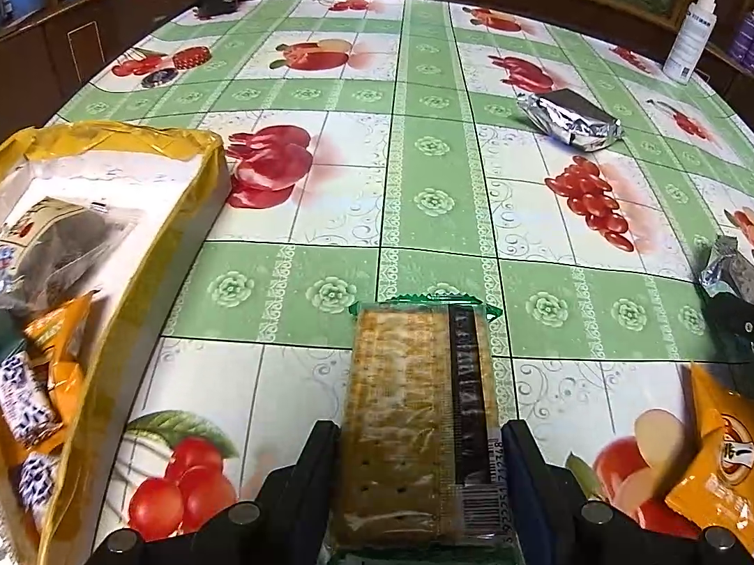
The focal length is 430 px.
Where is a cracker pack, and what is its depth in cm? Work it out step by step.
Pixel: (423, 421)
Endpoints: (341, 423), (499, 431)
Apparent size = sqrt((499 - 341)^2 + (431 - 423)^2) = 158 px
True size: about 4.4 cm
Depth = focal length * true size / apparent size = 430 * 4.4 / 158 = 12.0 cm
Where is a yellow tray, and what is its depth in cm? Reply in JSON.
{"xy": [92, 309], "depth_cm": 16.8}
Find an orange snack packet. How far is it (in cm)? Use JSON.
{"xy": [723, 455], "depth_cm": 15.4}
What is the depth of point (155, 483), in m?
0.133
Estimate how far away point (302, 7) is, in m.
0.438
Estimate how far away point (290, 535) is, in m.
0.073
